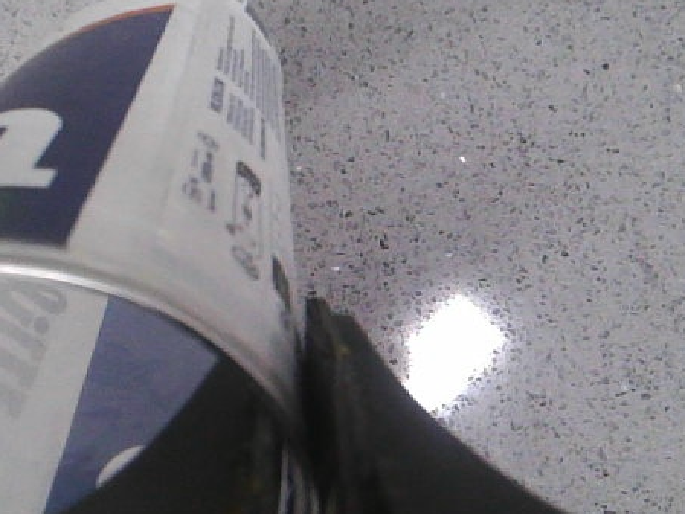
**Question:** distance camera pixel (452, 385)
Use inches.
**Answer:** Roughly 11.4 inches.

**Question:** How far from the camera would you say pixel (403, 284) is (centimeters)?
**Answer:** Roughly 29.1 centimeters from the viewpoint.

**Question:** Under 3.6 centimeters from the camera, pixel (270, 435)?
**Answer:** no

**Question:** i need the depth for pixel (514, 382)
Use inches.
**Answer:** Approximately 11.5 inches.

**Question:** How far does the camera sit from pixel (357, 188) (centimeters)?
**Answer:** Depth: 29.1 centimeters.

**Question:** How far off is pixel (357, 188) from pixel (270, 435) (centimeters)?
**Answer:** Close to 20.8 centimeters.

